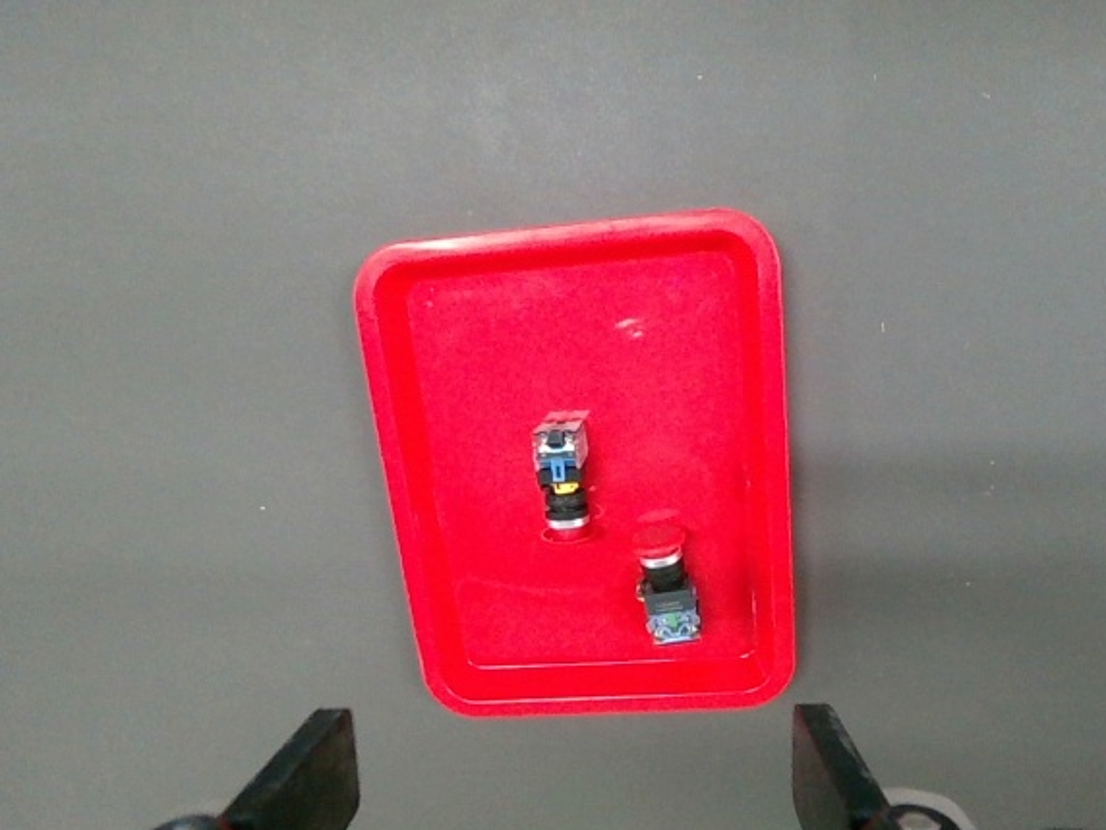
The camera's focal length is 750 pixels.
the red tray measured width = 26.4 cm
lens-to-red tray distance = 48.6 cm
